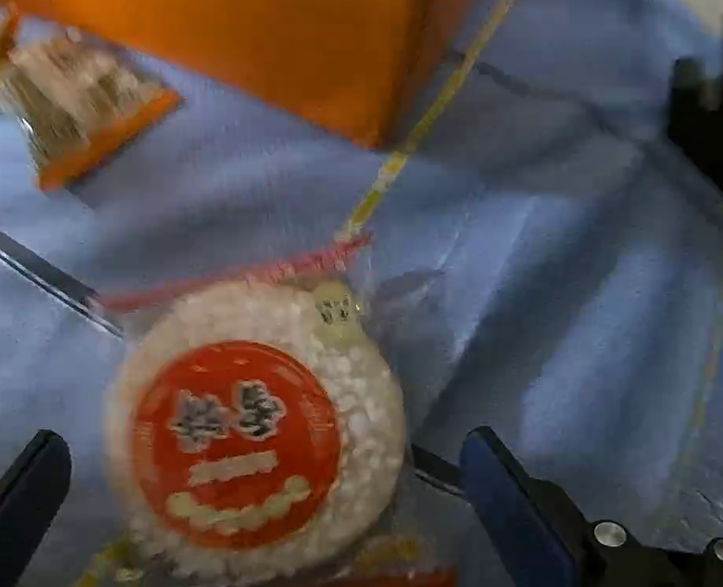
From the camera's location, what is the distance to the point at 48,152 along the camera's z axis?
12.9cm

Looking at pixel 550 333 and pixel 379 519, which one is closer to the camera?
pixel 379 519

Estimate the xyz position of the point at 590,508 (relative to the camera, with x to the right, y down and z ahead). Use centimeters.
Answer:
(7.1, 6.2, 12.4)

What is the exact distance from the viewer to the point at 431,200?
15.0 cm

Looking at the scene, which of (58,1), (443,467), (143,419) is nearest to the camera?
(143,419)

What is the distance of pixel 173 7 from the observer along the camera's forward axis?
131 millimetres

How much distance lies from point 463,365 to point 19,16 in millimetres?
232

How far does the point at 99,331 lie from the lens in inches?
4.64

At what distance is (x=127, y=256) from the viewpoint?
0.127m

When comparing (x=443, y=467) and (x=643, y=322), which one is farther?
(x=643, y=322)

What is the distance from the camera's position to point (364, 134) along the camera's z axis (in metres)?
0.149

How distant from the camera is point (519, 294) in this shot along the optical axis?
0.143 meters

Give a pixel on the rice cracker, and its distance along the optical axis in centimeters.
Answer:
(257, 445), 9.8 centimeters

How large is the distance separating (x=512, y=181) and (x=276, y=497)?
0.123 meters

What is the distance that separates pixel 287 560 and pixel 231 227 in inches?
3.57

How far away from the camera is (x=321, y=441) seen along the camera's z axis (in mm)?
101

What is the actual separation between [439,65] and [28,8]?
181 millimetres

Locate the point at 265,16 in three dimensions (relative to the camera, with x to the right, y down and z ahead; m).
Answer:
(-0.025, -0.080, 0.123)
